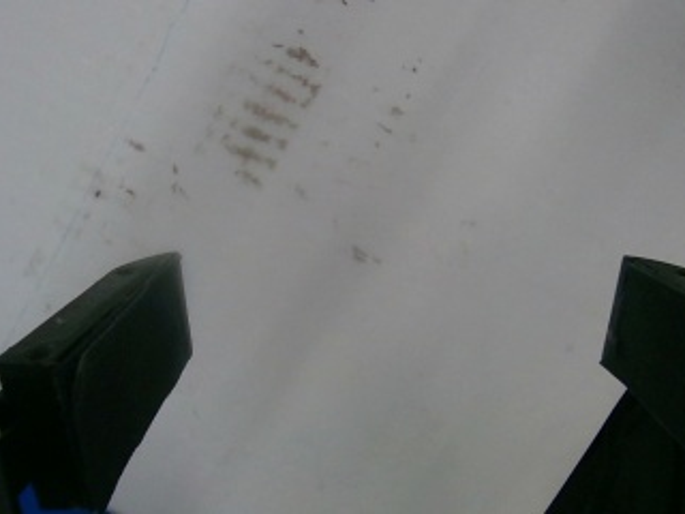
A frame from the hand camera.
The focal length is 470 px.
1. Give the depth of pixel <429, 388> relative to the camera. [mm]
The depth is 246 millimeters.
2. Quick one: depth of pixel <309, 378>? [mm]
Roughly 245 millimeters.
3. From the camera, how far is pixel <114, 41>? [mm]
Approximately 232 millimeters.
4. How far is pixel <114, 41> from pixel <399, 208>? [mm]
Looks like 165 millimeters.
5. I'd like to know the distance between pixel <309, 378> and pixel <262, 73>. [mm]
About 158 millimeters apart.
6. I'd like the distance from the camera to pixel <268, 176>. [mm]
Somewhere near 237 millimeters.
